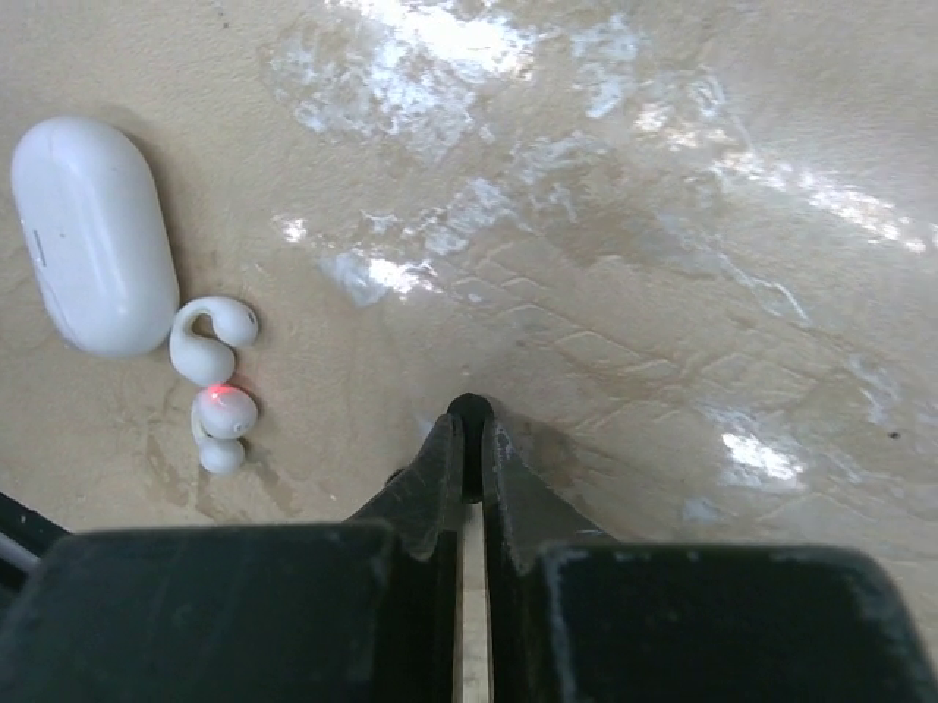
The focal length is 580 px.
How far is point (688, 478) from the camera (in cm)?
14.9
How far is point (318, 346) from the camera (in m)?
0.168
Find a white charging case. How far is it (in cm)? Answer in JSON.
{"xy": [85, 198], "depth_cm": 14.9}
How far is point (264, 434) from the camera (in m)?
0.180
